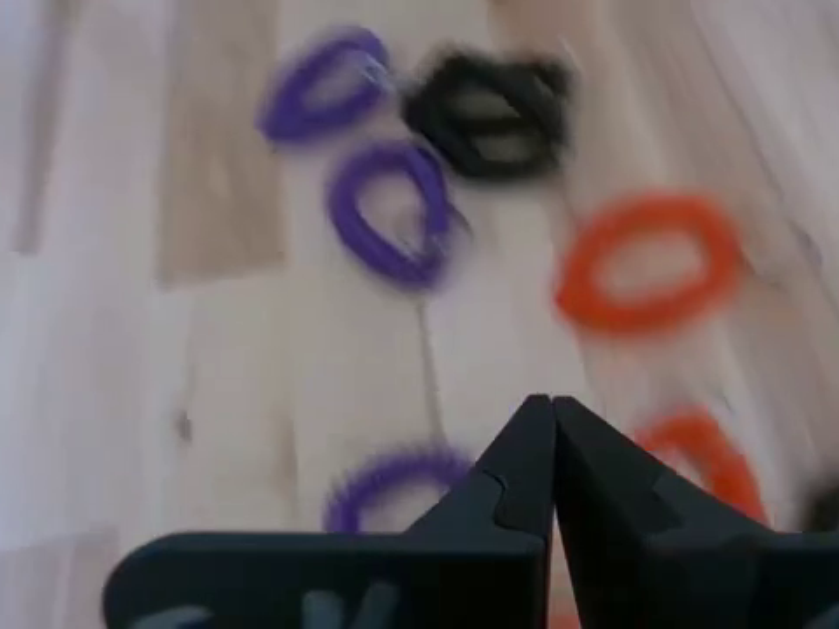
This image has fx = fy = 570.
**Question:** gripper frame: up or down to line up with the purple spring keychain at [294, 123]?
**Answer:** up

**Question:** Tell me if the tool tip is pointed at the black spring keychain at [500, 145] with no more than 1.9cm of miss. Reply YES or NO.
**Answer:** NO

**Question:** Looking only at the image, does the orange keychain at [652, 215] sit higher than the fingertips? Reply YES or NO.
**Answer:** YES

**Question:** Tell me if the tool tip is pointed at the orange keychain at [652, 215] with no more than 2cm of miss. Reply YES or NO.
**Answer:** NO

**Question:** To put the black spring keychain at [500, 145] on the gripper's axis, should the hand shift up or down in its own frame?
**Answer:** up

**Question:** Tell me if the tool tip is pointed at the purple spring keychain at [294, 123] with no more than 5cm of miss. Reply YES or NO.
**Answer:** NO

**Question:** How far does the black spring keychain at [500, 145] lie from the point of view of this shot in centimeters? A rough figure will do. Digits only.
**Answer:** 20

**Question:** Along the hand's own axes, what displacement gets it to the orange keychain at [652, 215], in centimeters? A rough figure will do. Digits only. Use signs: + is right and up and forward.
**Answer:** [4, 2, 9]

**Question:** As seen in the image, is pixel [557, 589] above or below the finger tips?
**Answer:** below

